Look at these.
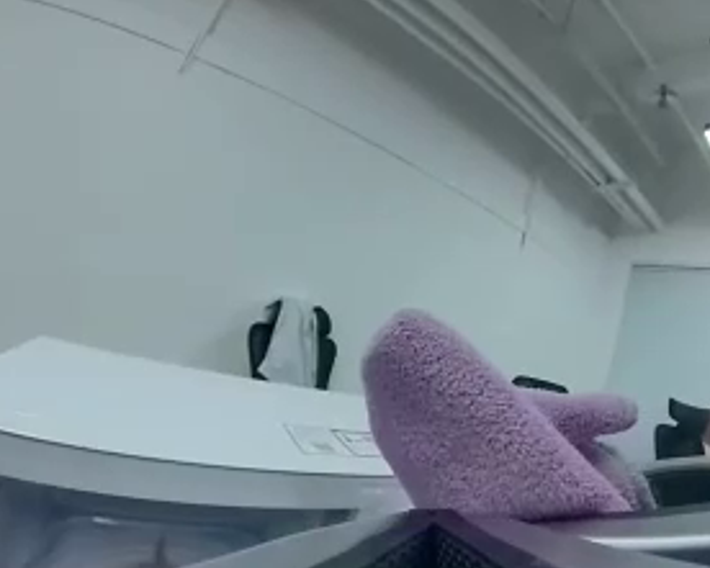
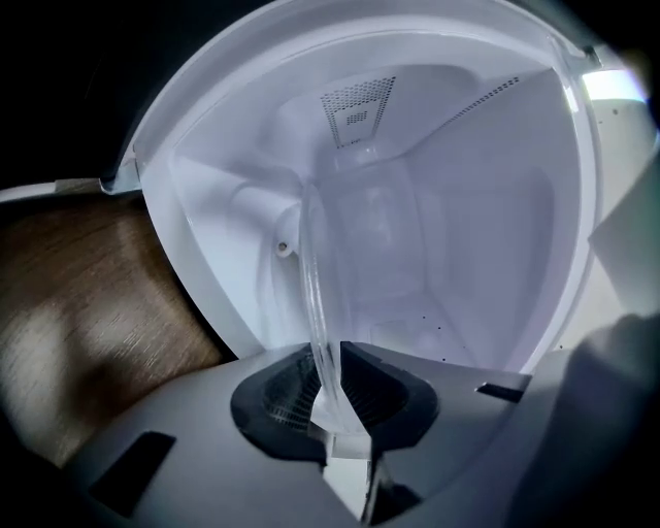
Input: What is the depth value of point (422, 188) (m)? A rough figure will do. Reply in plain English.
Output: Maybe 0.2 m.
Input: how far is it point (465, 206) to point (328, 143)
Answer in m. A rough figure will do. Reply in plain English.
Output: Around 0.2 m.
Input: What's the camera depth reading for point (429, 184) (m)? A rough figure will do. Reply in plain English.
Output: Its depth is about 0.2 m.
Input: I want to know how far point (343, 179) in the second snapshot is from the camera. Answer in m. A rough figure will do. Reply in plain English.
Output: Approximately 0.3 m.
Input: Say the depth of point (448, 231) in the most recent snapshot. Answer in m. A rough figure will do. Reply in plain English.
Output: I'd say 0.2 m.
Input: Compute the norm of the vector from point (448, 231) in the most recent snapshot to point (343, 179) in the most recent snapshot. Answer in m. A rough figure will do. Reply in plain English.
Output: I'd say 0.2 m.
